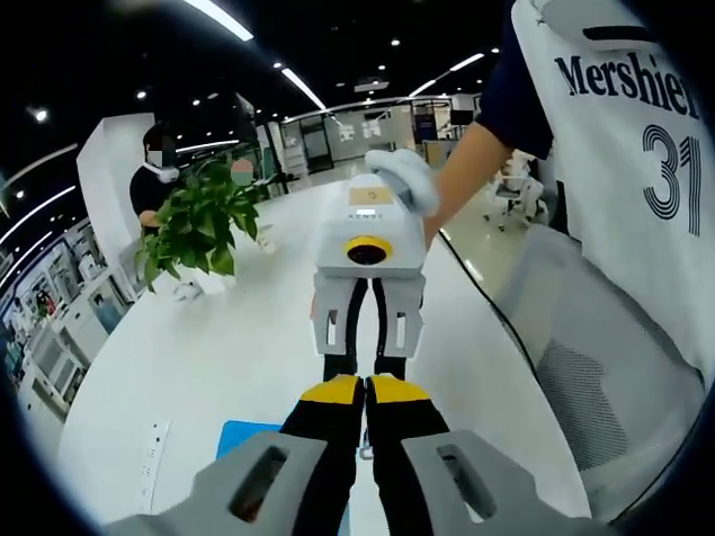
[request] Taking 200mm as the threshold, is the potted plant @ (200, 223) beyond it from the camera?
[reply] Yes.
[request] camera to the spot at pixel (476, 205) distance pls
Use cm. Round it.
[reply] Roughly 295cm.
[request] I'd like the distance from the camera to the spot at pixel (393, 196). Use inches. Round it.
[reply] Around 5in.
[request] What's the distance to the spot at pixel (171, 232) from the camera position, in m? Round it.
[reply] I'd estimate 0.43m.
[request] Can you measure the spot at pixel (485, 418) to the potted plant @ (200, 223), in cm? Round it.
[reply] Looks like 60cm.
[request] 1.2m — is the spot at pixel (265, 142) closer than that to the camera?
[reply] No.
